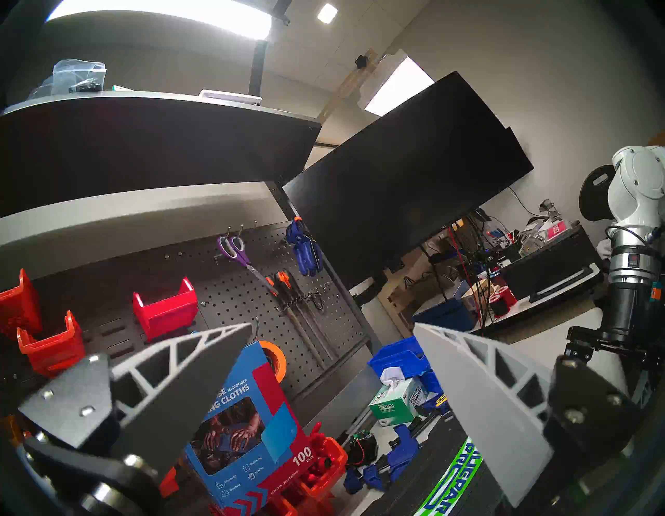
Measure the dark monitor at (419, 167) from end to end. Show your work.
True size ≈ 60.1 cm
Opposite edges: (315, 237), (496, 117)
Apparent size = √((496 − 315)² + (237 − 117)²) = 217 px
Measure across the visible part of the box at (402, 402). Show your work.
True size ≈ 16.2 cm
Opposite edges: (371, 411), (427, 395)
Apparent size = √((427 − 371)² + (411 − 395)²) = 58 px
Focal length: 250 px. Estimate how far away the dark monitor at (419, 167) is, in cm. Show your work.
Distance = focal length × true size / apparent size = 250 × 60.1 / 217 = 69.2 cm
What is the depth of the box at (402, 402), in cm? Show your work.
Distance = focal length × true size / apparent size = 250 × 16.2 / 58 = 69.8 cm
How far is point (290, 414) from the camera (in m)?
0.42
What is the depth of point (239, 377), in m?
0.40
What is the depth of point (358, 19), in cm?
178.4
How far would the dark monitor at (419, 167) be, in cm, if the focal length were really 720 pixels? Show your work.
Distance = focal length × true size / apparent size = 720 × 60.1 / 217 = 199.4 cm
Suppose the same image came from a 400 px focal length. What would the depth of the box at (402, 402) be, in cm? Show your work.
Distance = focal length × true size / apparent size = 400 × 16.2 / 58 = 111.7 cm
